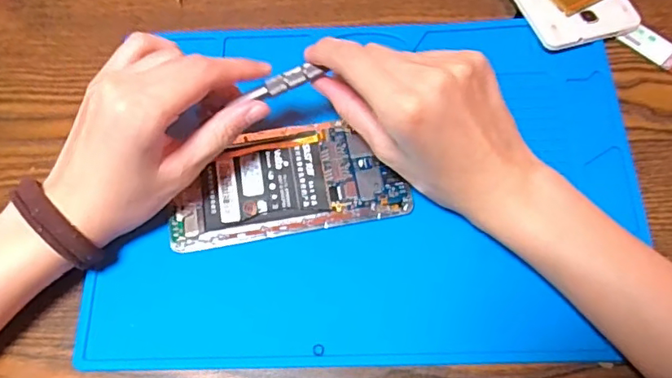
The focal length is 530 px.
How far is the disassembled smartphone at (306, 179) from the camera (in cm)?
31.5
